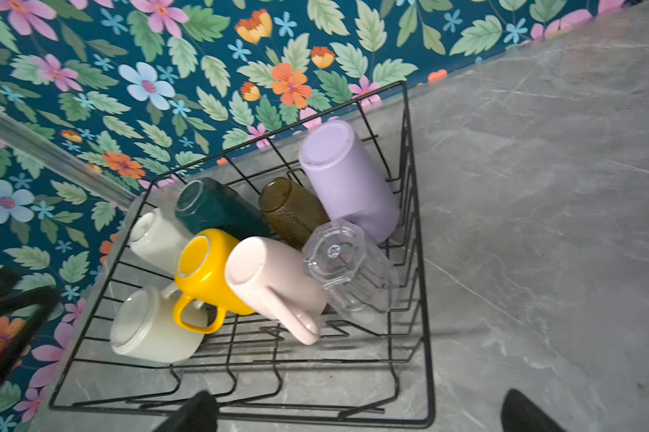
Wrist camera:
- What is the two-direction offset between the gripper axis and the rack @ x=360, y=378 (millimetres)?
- Right by 8 mm, then down by 187 mm
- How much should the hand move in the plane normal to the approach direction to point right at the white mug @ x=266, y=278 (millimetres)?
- Left by 83 mm, then down by 68 mm
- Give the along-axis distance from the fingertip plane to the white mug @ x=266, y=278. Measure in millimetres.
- ~171 mm
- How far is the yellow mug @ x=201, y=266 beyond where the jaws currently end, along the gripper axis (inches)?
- ~8.5 in
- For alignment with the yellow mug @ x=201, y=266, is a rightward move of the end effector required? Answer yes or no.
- No
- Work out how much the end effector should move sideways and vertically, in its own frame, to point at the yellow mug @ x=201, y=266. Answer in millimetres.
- Left by 170 mm, then down by 81 mm
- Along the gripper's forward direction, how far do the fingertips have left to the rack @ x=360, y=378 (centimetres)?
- ~16.1 cm
